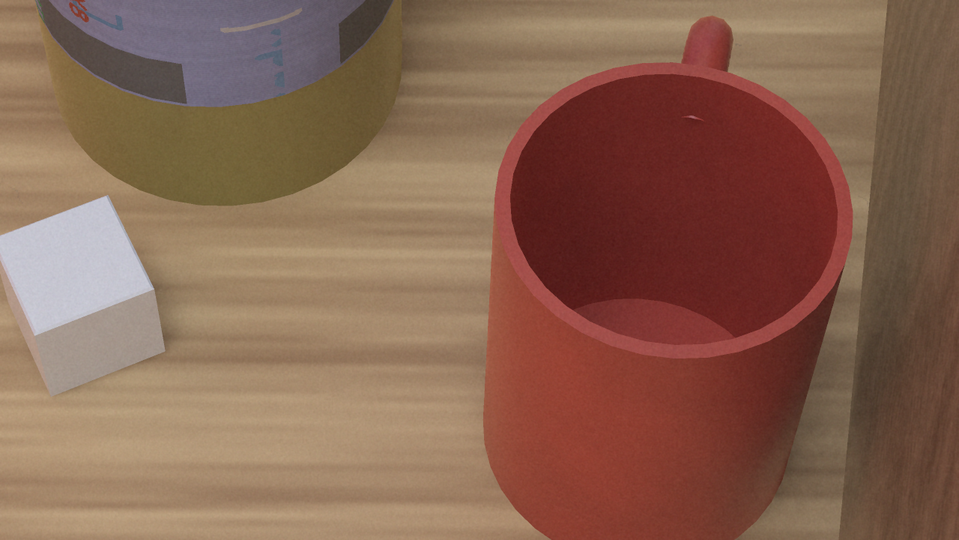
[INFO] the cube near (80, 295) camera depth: 509 mm
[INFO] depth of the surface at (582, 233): 512 mm
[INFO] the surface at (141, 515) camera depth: 512 mm
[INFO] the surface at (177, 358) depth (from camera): 534 mm
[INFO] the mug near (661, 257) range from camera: 525 mm
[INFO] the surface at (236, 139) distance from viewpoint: 535 mm
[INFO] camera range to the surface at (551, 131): 468 mm
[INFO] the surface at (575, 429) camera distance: 465 mm
